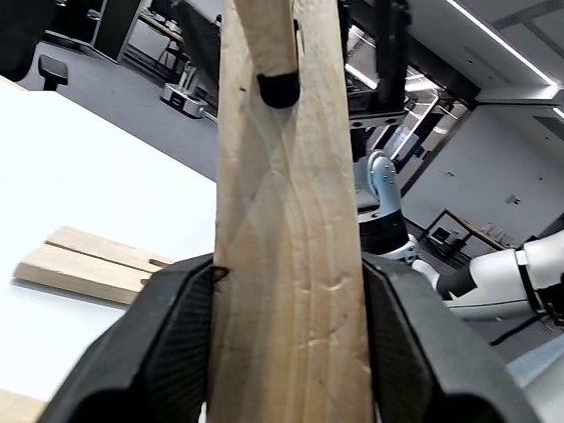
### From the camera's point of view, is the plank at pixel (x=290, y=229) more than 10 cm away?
No.

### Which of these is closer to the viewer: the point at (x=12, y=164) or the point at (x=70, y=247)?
The point at (x=70, y=247).

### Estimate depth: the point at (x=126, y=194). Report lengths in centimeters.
About 47 cm.

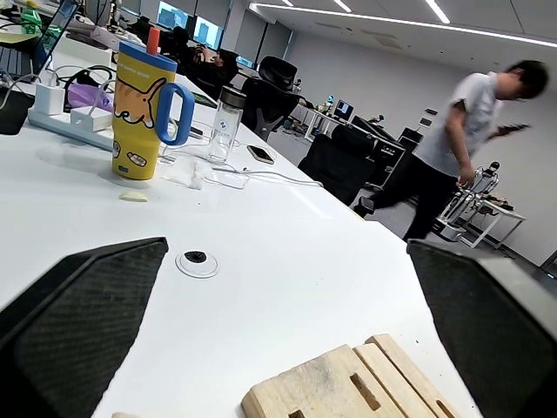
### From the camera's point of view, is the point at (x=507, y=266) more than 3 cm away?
Yes.

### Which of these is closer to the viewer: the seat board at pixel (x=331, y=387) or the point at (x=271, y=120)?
The seat board at pixel (x=331, y=387).

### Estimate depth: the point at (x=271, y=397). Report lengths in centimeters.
About 22 cm.

